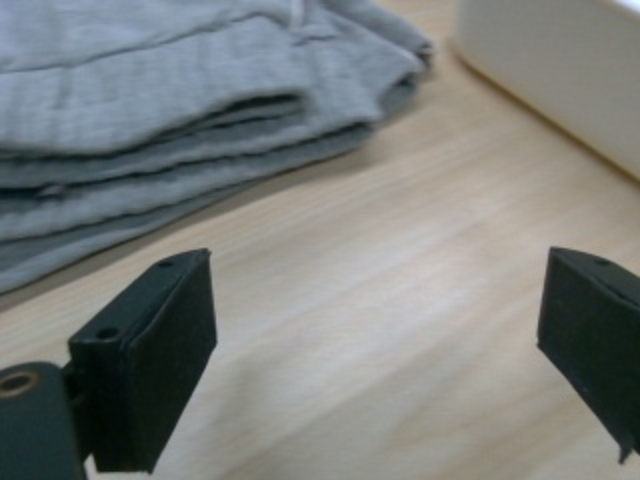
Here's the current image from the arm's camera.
Q: From this vantage point, how far off is the point at (537, 65)?
A: 17 cm
Q: How much distance lies between the point at (289, 105) and the point at (635, 427), point to point?
A: 12 cm
Q: Say the depth of the point at (75, 83).
A: 14 cm
